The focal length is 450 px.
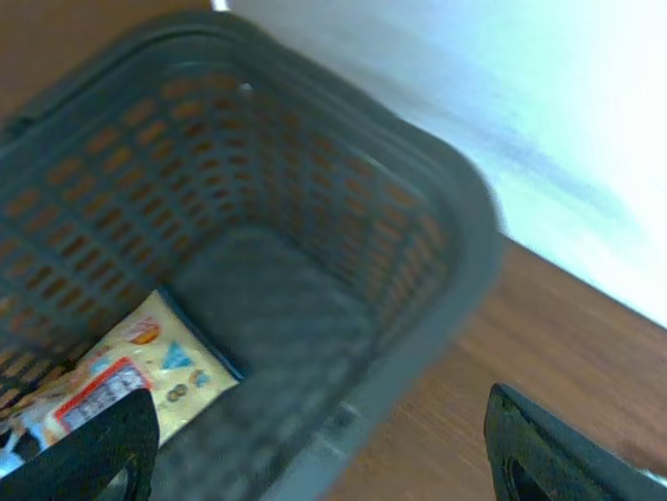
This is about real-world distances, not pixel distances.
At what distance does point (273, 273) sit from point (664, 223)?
0.38 meters

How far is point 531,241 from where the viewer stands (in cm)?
54.2

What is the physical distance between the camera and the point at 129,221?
408mm

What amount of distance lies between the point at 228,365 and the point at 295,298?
99 mm

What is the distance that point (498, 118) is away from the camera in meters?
0.43

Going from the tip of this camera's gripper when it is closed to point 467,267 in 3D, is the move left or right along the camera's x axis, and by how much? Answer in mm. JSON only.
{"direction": "right", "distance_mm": 73}

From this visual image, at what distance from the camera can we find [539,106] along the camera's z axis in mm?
395

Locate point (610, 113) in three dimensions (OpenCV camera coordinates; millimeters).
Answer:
(221, -109, 361)

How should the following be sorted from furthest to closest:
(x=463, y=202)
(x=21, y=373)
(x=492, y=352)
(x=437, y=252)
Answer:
(x=492, y=352) > (x=21, y=373) > (x=437, y=252) > (x=463, y=202)

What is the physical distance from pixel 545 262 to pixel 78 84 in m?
0.51

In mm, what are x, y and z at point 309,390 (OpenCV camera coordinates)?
(-25, 141, 456)

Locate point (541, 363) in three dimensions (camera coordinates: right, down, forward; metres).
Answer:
(0.228, 0.124, 0.496)

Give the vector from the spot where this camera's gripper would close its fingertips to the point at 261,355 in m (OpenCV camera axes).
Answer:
(-0.072, 0.076, 0.377)

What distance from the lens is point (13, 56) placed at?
0.42 m

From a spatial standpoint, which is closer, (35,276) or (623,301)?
(35,276)

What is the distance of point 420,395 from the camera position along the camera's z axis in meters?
0.48

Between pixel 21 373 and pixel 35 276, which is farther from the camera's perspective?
pixel 21 373

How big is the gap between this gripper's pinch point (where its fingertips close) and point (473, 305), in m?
0.16

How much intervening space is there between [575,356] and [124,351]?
0.47 metres

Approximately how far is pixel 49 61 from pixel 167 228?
20.8 centimetres

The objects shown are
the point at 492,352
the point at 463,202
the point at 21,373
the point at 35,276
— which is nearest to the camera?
the point at 463,202

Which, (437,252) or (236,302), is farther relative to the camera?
(236,302)

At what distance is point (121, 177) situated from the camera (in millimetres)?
372

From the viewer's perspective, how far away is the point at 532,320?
0.52 metres

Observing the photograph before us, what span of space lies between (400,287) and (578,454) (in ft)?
1.04

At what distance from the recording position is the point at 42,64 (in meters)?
0.44

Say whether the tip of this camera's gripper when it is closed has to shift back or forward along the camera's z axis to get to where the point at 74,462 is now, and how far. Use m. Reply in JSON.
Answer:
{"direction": "back", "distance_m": 0.031}
